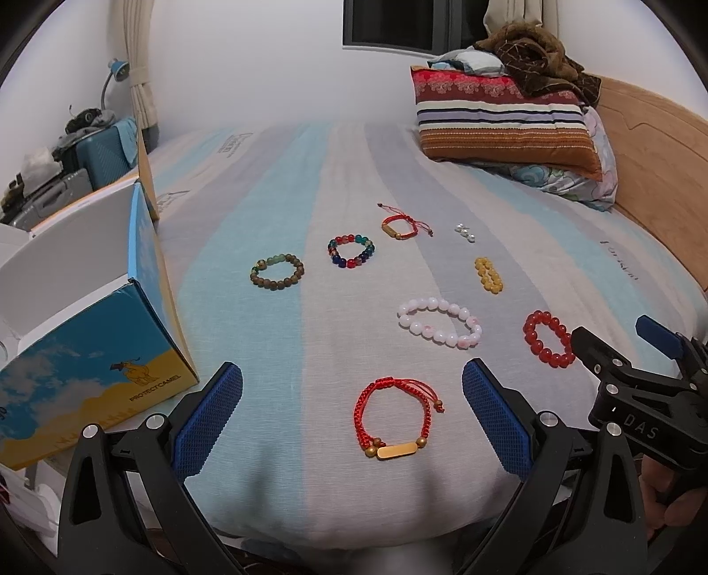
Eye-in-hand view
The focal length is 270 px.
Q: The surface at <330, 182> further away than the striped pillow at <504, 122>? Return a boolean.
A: False
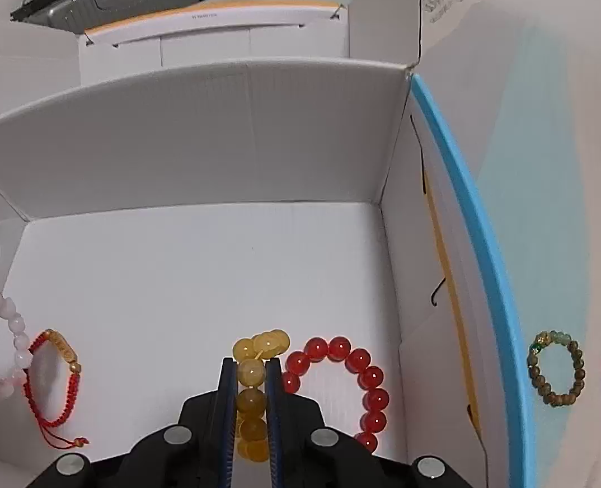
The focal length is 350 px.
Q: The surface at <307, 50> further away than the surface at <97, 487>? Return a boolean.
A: True
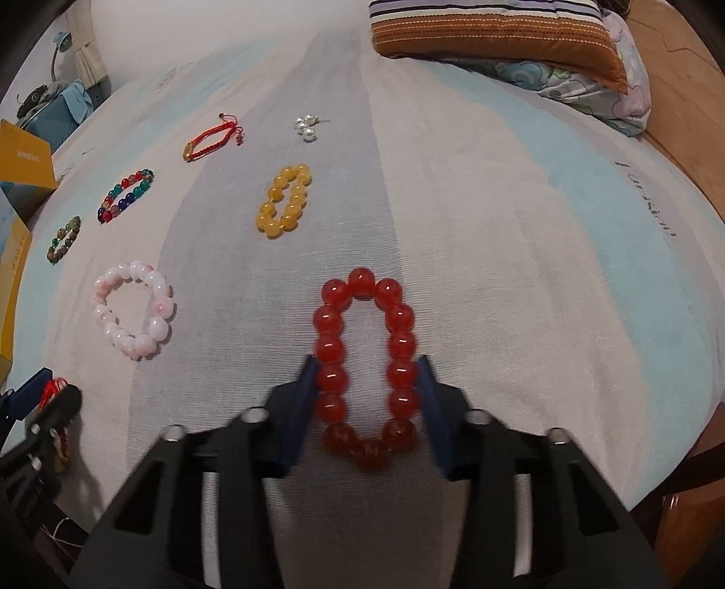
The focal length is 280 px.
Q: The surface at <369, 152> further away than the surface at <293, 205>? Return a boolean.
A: True
